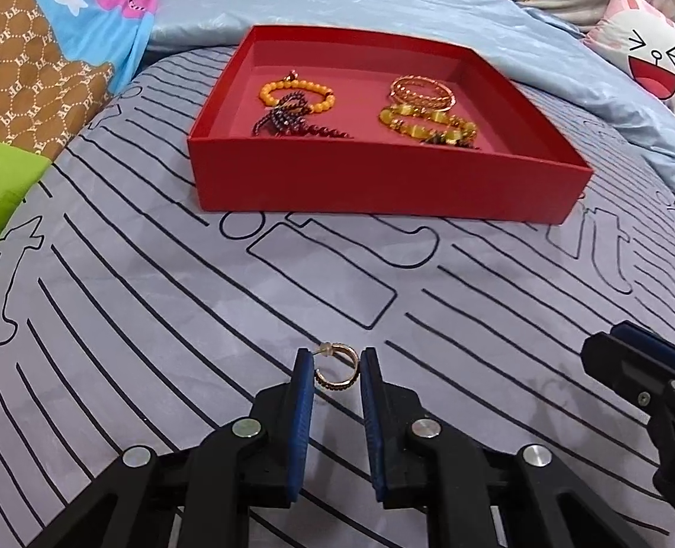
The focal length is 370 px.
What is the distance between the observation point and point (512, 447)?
0.133 m

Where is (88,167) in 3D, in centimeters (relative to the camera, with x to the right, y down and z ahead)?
(-18.2, -7.6, 21.2)

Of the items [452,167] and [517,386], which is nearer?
[517,386]

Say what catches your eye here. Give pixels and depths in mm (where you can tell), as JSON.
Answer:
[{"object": "pink laughing-face pillow", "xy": [655, 51]}, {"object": "small gold hoop earring", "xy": [337, 368]}, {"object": "light blue quilt", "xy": [395, 4], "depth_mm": 499}, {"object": "red tray", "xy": [383, 181], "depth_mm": 186}]

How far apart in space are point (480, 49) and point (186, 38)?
0.378 metres

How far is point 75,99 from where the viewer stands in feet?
0.840

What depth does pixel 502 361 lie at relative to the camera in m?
0.159

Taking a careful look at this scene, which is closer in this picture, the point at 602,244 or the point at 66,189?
the point at 66,189

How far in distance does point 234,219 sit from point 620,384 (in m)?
0.200

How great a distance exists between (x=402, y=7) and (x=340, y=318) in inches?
23.23

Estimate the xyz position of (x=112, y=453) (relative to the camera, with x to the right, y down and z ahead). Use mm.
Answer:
(-90, 73, 113)

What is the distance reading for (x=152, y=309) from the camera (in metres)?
0.156

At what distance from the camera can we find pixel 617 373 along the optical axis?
0.100 m

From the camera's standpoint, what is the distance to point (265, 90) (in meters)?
0.285

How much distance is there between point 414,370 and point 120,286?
14.7 cm

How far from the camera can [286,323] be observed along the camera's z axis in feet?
0.529

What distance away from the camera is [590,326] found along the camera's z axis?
0.175 metres

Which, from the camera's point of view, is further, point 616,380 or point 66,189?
point 66,189
